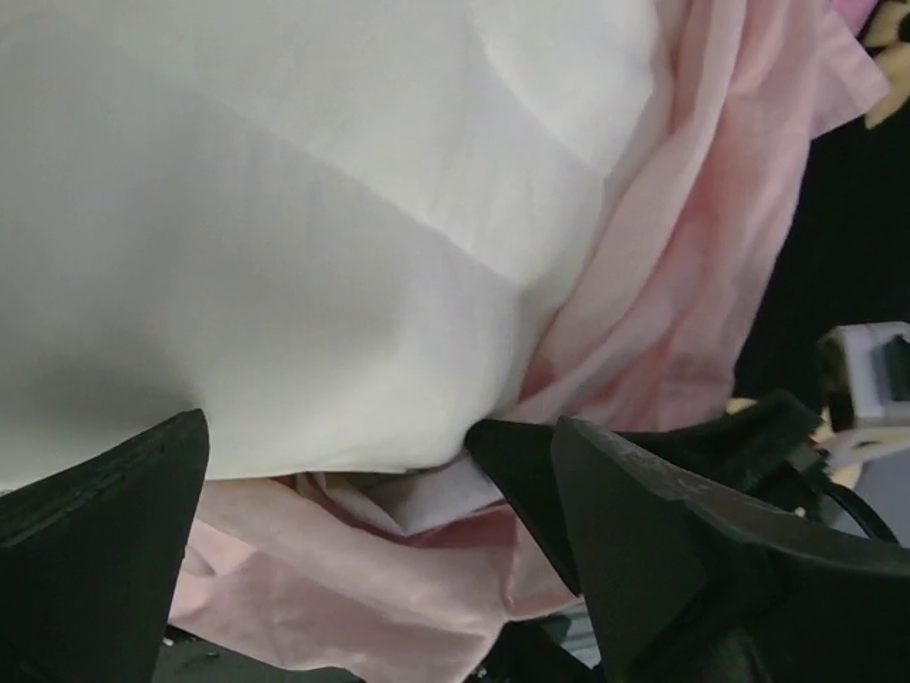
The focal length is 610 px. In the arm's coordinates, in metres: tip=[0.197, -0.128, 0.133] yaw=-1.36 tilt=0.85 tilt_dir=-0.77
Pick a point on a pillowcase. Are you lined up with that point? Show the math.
Pillowcase: pixel (664, 283)
Spot straight below the gripper: (277, 365)
Offset right in the picture ≈ 0.192 m
Offset up in the picture ≈ -0.011 m (as if seen from straight overhead; perspective puts the point's pixel above the landing spot)
Picture right, in the arm's axes = (cos(yaw), sin(yaw)) = (cos(-1.36), sin(-1.36)) = (0.209, -0.978)
Picture up, in the arm's axes = (-sin(yaw), cos(yaw)) = (0.978, 0.209)
Move = offset right × picture right + offset up × picture up = 0.192 × (0.209, -0.978) + (-0.011) × (0.978, 0.209) = (0.029, -0.190) m
Target = tip + move = (0.197, -0.128) + (0.029, -0.190) = (0.226, -0.318) m
Distance to move = √(0.029² + (-0.190)²) = 0.192 m
Lined up (within 0.02 m)? 0.192 ≥ 0.02, so no
